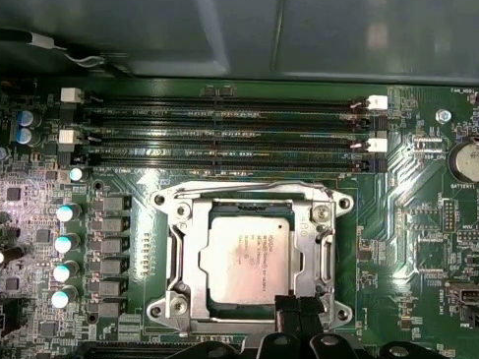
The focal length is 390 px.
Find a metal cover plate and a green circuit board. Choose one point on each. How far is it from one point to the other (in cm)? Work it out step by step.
Metal cover plate: pixel (245, 256), depth ≈ 18.9 cm
Green circuit board: pixel (422, 230), depth ≈ 20.0 cm
Difference in the image plane ≈ 9.1 cm
Depth difference = 20.0 - 18.9 = 1.1 cm
Straight-line distance = sqrt(difference in the image plane^2 + depth difference^2) = sqrt(9.1^2 + 1.1^2) = 9.2 cm
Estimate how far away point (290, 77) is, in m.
0.199
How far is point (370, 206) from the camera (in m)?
0.200
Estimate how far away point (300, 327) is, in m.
0.123
